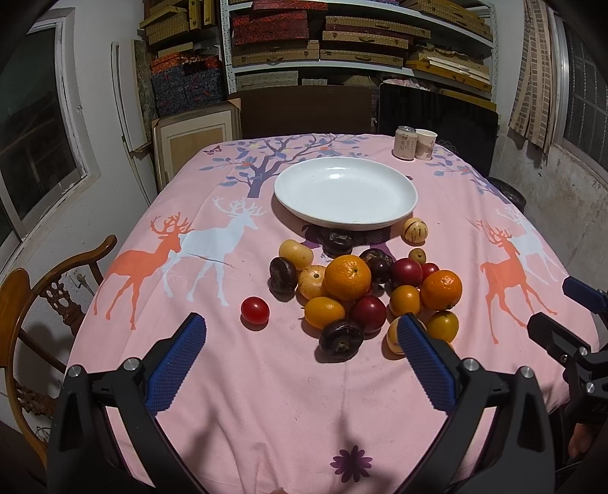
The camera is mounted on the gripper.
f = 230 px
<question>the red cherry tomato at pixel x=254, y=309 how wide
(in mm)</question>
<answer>30 mm</answer>
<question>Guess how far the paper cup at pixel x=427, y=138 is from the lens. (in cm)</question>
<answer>53.5 cm</answer>
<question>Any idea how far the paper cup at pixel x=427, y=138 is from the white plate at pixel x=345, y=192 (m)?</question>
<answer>0.362 m</answer>
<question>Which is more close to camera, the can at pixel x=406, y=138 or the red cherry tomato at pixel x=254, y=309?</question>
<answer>the red cherry tomato</answer>
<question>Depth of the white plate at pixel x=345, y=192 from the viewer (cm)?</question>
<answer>42.7 cm</answer>
